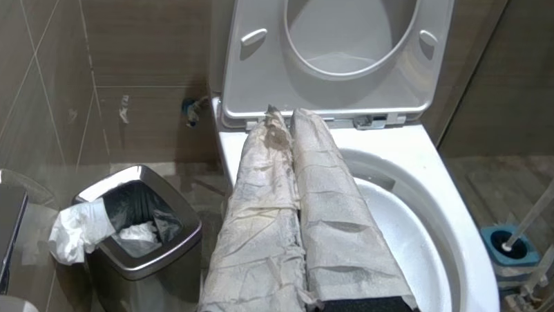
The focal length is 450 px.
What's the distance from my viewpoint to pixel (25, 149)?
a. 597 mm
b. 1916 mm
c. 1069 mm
a
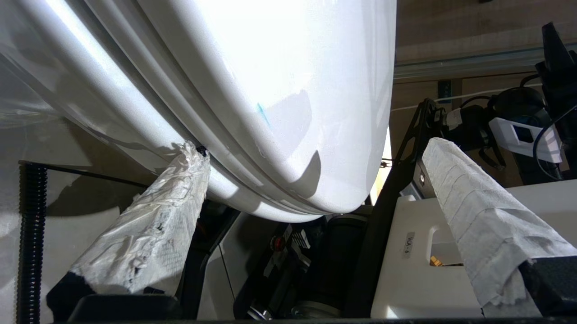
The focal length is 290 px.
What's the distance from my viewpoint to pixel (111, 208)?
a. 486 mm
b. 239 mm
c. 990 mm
a
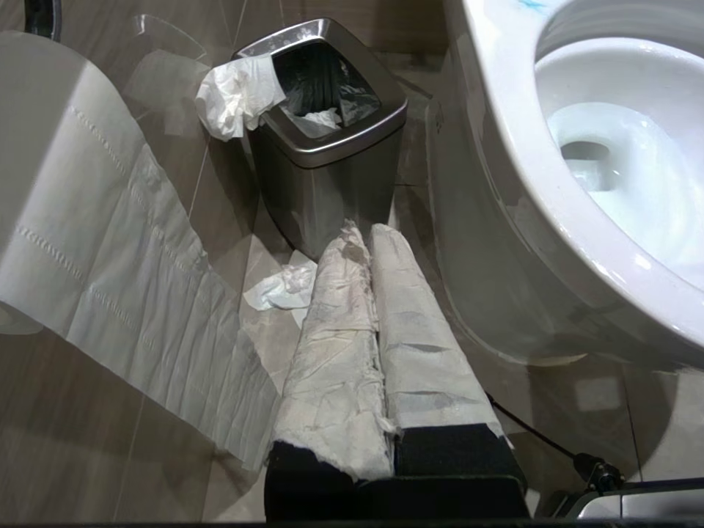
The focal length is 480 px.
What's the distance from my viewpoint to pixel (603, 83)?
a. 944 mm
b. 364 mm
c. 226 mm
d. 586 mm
d
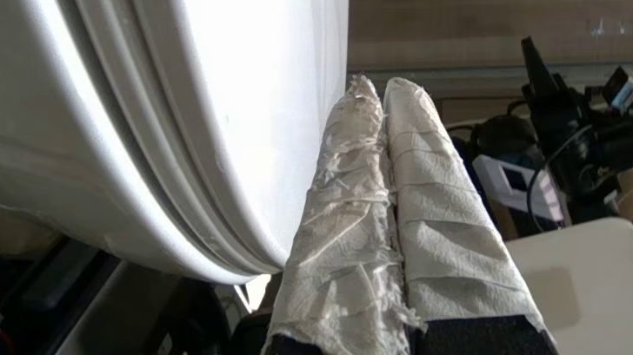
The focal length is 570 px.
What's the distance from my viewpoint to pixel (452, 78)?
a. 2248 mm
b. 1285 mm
b
